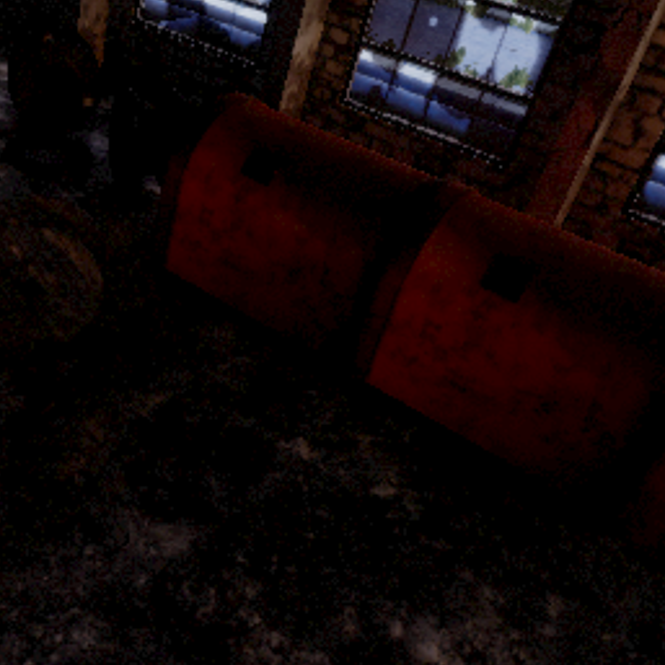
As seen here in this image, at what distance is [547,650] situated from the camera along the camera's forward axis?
7604mm

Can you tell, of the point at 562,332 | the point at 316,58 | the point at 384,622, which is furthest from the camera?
the point at 316,58

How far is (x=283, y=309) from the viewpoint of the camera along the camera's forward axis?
999 centimetres

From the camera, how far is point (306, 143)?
9.86m

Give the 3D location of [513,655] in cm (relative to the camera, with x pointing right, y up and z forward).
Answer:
(141, -269, 747)

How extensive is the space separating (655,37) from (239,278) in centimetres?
611

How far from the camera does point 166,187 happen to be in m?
10.1

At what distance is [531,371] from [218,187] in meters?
4.02

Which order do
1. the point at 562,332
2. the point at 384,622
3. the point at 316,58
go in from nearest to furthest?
the point at 384,622 < the point at 562,332 < the point at 316,58

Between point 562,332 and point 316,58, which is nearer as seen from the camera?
point 562,332

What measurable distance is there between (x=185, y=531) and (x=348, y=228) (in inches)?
150

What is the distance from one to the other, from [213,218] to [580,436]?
182 inches

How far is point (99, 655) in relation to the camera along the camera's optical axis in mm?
6075

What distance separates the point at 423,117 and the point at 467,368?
8.72 metres

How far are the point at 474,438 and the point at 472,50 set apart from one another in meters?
19.6

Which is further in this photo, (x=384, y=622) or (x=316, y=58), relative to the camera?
(x=316, y=58)

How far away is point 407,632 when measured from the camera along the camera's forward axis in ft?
24.2

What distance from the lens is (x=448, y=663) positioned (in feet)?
23.8

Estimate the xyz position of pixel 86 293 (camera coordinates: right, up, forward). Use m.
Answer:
(-2.70, 0.43, 8.68)

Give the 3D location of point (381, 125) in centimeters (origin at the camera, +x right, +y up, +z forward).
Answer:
(66, 331, 1360)

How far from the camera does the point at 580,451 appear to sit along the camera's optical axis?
8.93m

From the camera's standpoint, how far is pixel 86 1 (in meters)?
14.5
